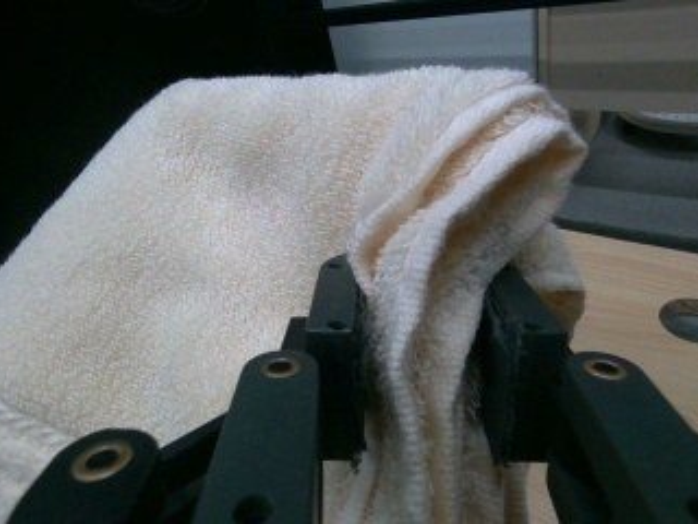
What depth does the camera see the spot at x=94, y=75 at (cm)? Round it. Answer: 107 cm
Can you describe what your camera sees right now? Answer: A cream, fluffy cloth is bunched up between the two dark jaws of my gripper, with more of it spread out to the left. Behind it on the right is a light wood-look surface with a hole in it, along with some grey and beige areas. The upper left of the view is very dark.
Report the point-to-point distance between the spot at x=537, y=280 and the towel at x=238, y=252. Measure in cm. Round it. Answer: 6 cm
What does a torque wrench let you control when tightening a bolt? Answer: How much torque is applied
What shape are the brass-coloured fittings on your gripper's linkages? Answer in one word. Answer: Round
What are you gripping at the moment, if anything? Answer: A cream terry cloth towel
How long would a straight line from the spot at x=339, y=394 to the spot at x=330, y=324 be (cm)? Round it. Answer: 1 cm
